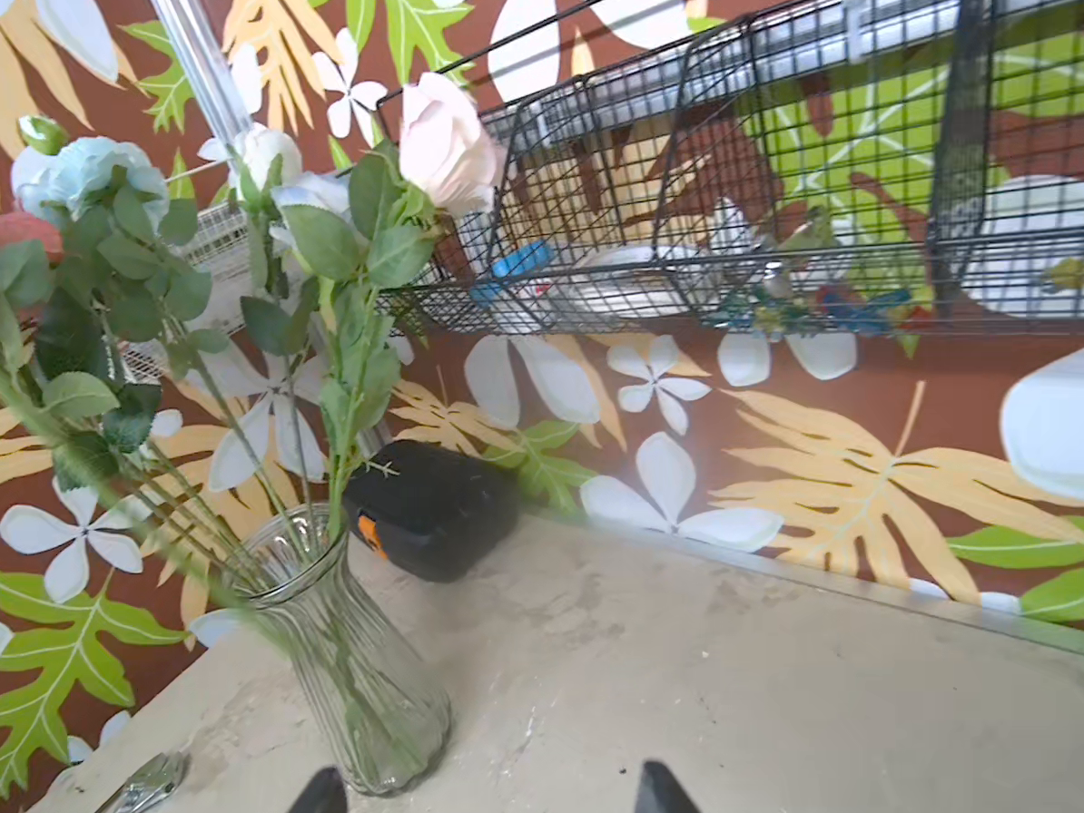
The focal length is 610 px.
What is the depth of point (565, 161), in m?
0.493
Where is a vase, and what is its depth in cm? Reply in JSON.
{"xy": [382, 710], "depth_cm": 46.2}
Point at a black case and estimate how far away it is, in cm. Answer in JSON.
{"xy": [430, 505], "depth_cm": 69.2}
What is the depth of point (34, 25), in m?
0.603
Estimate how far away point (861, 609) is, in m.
0.487
